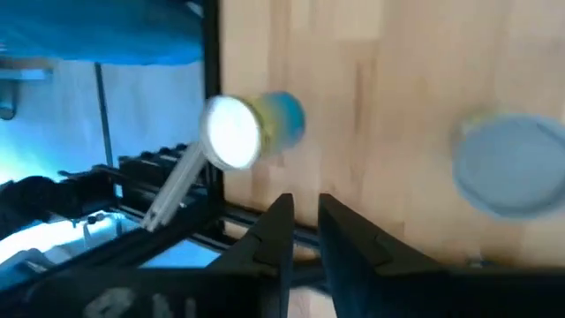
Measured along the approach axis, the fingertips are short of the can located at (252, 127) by 134 mm.
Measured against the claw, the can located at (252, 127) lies left.
